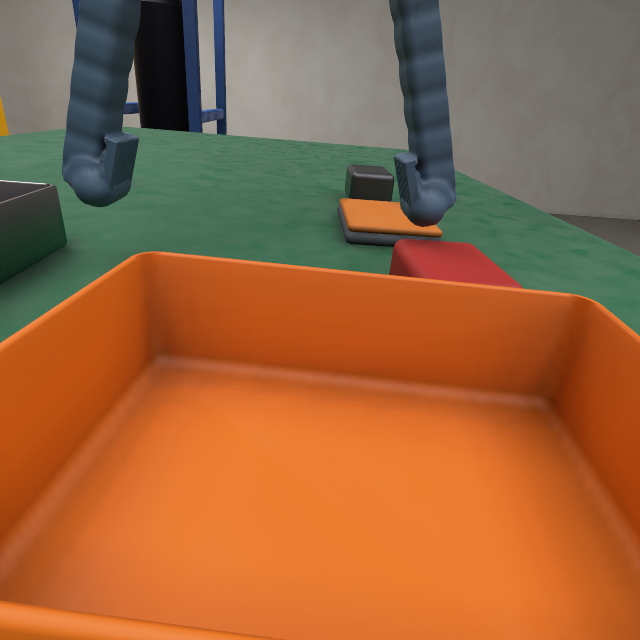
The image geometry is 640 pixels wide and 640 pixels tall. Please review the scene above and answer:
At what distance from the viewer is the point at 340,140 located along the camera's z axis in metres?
4.63

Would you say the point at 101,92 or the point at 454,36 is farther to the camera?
the point at 454,36

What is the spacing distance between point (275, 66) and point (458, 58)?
6.075ft

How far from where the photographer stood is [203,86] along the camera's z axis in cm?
435.9

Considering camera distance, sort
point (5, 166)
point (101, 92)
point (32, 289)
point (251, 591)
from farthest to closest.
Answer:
1. point (5, 166)
2. point (32, 289)
3. point (101, 92)
4. point (251, 591)

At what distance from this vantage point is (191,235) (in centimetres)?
41.4

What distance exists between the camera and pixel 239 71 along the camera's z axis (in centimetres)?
430.7

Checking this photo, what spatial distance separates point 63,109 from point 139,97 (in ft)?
9.03

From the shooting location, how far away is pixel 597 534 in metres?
0.14

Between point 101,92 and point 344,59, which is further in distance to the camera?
point 344,59

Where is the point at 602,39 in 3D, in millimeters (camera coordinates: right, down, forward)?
(2830, -2810, 4266)

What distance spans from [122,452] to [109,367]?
1.34 inches

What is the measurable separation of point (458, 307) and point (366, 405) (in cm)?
6.0

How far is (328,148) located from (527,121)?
168.65 inches

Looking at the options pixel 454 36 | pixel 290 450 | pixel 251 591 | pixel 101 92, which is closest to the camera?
pixel 251 591

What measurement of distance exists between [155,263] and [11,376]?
0.276 ft

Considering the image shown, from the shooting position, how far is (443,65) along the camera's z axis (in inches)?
9.58

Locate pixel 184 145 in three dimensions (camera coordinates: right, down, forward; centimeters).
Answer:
(-34.2, -44.1, 107.6)

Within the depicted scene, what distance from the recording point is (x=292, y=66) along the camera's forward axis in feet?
14.11

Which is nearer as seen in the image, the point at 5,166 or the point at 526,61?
the point at 5,166

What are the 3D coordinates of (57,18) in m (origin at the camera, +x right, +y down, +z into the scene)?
(-2.507, -2.879, 4.067)

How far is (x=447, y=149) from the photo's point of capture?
0.26 metres

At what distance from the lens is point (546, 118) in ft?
15.04
